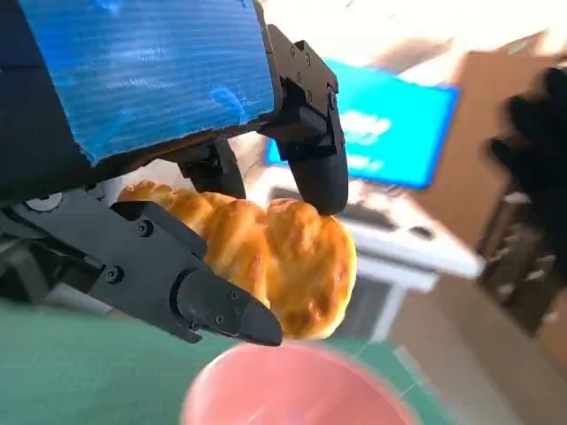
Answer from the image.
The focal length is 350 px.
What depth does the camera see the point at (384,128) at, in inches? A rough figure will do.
45 inches
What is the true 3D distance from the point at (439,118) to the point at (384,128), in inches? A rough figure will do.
7 inches
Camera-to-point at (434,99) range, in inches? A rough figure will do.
44 inches
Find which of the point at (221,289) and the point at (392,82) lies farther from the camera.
the point at (392,82)
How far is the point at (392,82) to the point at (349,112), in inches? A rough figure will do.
6 inches
